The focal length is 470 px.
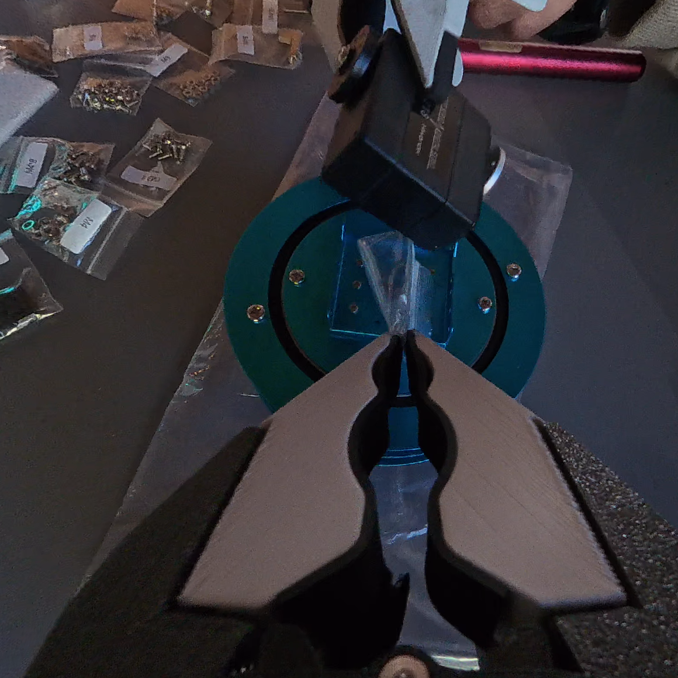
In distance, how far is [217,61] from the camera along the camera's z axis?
1.120 feet

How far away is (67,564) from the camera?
8.25 inches

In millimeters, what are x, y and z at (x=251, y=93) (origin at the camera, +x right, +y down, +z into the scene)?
(-49, -153, 329)

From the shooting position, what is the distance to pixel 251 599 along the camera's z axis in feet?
0.209

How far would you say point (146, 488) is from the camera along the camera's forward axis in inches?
8.74

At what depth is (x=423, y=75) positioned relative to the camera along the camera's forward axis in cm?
12.5

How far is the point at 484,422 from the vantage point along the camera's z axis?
91mm

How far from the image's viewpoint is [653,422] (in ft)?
0.745

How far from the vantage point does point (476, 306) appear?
0.175 m

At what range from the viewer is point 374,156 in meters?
0.117

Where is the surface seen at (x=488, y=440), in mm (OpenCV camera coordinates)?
(30, 20, 86)

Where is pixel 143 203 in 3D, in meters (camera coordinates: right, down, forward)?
(-0.102, -0.072, 0.291)
